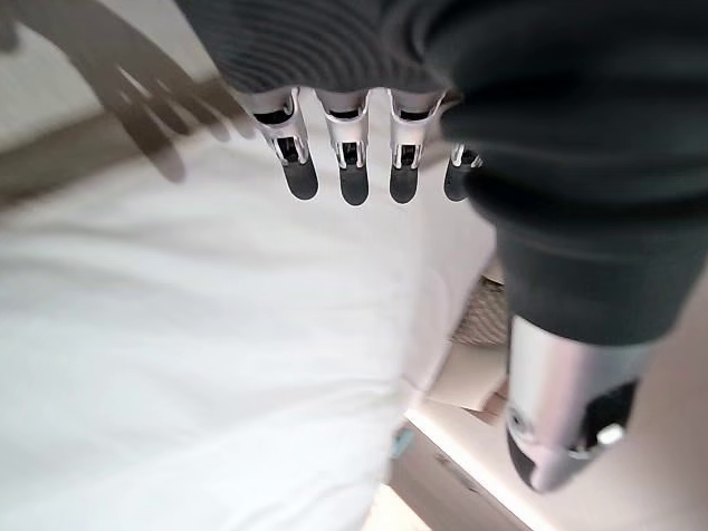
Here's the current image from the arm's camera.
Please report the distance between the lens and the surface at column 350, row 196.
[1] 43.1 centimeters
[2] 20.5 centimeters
[2] 20.5 centimeters
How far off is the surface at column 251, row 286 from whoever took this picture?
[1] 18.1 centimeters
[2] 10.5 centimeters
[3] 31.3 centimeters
[3] 31.3 centimeters
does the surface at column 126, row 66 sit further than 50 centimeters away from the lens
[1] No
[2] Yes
[1] No
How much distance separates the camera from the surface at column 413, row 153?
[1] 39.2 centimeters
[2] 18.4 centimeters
[2] 18.4 centimeters
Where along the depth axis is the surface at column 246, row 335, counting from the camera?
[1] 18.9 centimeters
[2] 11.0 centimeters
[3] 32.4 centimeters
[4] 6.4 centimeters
[3] 32.4 centimeters
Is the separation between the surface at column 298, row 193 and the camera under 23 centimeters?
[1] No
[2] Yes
[2] Yes
